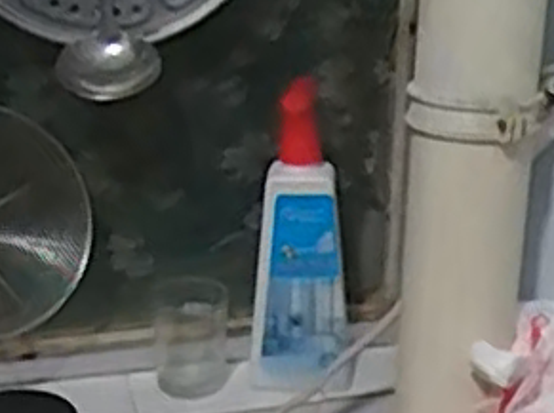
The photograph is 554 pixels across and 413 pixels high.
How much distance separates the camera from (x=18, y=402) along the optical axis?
75.1cm

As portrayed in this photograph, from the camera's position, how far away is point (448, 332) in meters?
0.697

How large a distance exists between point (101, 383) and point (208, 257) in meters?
0.135

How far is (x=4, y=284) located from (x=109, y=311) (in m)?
0.091

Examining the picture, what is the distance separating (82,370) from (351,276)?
244 mm

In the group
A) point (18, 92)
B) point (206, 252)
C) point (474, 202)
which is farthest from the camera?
point (206, 252)

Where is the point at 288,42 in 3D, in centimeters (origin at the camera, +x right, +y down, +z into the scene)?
(0.9, -12.9, 86.9)

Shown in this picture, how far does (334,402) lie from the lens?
2.852 feet

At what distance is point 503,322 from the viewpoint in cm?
70.5

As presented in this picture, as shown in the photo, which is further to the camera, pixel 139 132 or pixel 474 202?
pixel 139 132

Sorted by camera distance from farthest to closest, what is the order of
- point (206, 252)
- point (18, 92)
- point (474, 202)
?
point (206, 252) > point (18, 92) > point (474, 202)

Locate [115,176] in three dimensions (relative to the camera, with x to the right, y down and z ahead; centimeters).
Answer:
(-12.6, -2.4, 85.6)

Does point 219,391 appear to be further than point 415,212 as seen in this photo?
Yes

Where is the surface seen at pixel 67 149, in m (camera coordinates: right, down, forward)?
(-0.164, -0.045, 0.867)

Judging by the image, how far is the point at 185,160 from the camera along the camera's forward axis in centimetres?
88.1

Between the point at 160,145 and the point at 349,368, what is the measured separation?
0.232 m

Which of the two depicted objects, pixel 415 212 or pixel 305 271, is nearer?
pixel 415 212

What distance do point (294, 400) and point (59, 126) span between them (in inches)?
11.00

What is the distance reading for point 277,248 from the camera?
32.90 inches

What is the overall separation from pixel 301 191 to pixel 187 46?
13.8 cm

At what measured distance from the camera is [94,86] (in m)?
0.752

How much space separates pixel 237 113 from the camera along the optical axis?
878 mm

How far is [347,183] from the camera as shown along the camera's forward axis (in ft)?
3.063
